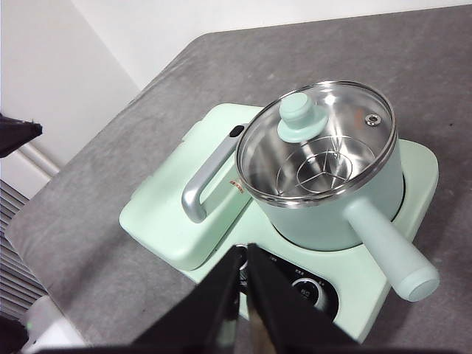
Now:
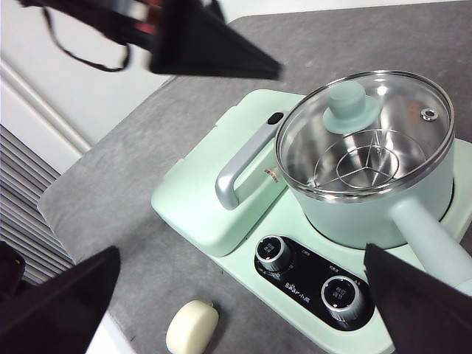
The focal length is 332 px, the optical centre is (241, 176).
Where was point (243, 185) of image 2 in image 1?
[210, 197]
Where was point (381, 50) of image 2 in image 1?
[337, 61]
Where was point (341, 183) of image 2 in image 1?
[301, 189]
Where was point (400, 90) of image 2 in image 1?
[346, 98]
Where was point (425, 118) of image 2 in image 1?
[369, 123]
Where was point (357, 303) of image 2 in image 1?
[321, 303]
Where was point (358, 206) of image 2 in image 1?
[316, 210]
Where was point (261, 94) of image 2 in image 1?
[224, 108]
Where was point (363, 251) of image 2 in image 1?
[325, 253]
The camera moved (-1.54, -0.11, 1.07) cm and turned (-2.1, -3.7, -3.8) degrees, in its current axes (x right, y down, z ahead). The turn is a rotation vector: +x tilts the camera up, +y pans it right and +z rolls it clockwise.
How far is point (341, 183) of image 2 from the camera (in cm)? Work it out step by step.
Same point in image 1: (301, 189)
Lens distortion: small
Corrected for the turn = (301, 189) rotated by (2.1, 3.7, 3.8) degrees = (323, 182)
Parallax in x = 323 - 341 = -18 px
Pixels from centre = 323 - 241 = 82 px
Depth = (focal length * move right - pixels from centre * move ahead) / parallax = (332 * (-1.54) - 82 * 1.07) / (-18) = (-511.28 - 87.74) / (-18) = -599.02 / (-18) = 33.3 cm
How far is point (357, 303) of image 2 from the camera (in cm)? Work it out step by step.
Same point in image 1: (321, 303)
Lens distortion: small
Corrected for the turn = (321, 303) rotated by (2.1, 3.7, 3.8) degrees = (335, 297)
Parallax in x = 335 - 357 = -22 px
Pixels from centre = 335 - 241 = 94 px
Depth = (focal length * move right - pixels from centre * move ahead) / parallax = (332 * (-1.54) - 94 * 1.07) / (-22) = (-511.28 - 100.58) / (-22) = -611.86 / (-22) = 27.8 cm
